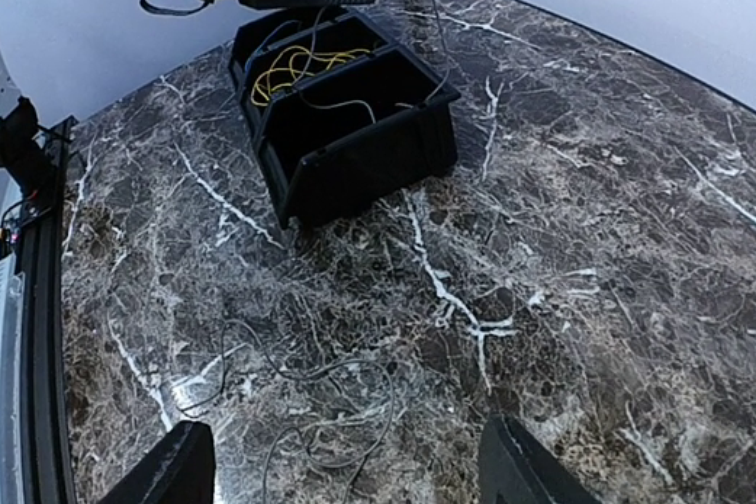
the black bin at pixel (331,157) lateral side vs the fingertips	Left.
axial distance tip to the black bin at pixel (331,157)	30.0 centimetres.
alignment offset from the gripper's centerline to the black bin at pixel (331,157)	Left 1.2 centimetres; down 5.4 centimetres.
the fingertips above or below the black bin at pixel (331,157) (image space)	Below.
